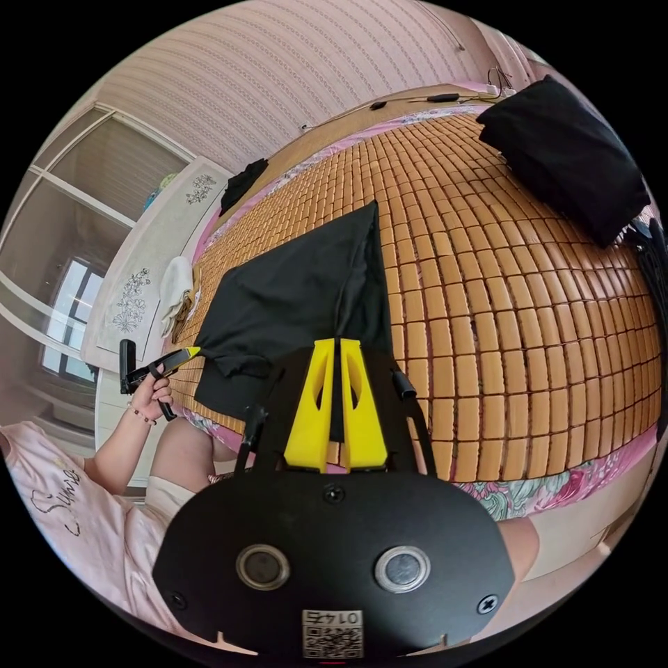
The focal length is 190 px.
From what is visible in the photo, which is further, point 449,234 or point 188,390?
point 188,390

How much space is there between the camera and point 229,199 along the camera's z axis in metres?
1.173

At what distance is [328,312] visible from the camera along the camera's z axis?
28.8 centimetres

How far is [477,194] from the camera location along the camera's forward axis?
0.214 meters

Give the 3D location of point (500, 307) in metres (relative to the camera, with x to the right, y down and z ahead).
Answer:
(0.182, -0.037, 0.168)

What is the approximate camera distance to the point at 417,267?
238 millimetres

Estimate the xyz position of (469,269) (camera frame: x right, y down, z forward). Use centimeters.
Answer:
(16.5, -8.8, 19.9)

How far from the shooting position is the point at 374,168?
37.1 cm

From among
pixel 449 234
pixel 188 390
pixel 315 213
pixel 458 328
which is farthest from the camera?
pixel 188 390

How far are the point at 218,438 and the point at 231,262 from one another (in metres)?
0.586

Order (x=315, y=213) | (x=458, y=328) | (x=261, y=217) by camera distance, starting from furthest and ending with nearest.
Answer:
1. (x=261, y=217)
2. (x=315, y=213)
3. (x=458, y=328)

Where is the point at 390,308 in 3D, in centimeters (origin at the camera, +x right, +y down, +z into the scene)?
(7.0, -4.2, 24.2)

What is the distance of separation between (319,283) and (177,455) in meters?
0.598

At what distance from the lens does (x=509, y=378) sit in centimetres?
14.8

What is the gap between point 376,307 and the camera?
248mm

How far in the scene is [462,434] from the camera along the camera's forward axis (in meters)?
0.157

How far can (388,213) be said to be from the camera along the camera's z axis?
0.300 metres

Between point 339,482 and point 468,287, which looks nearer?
point 339,482

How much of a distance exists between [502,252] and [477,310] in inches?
3.71

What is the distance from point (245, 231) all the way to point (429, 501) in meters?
0.908

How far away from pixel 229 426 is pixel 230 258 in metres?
0.607

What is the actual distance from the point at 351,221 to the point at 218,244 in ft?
3.113
